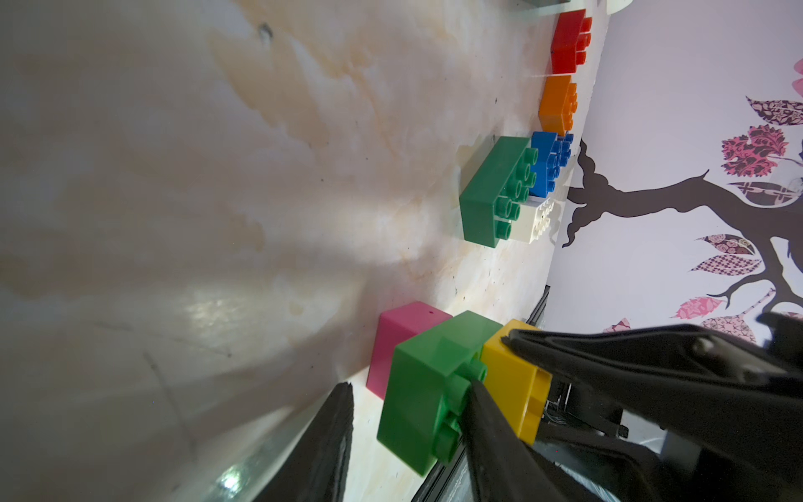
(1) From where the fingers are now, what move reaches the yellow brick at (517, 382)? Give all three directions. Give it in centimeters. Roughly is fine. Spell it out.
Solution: four centimetres to the right, zero centimetres up, zero centimetres forward
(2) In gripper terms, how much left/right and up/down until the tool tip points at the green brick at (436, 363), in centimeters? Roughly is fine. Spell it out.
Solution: one centimetre to the right, two centimetres up
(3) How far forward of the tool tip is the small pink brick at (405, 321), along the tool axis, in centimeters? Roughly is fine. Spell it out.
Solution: two centimetres
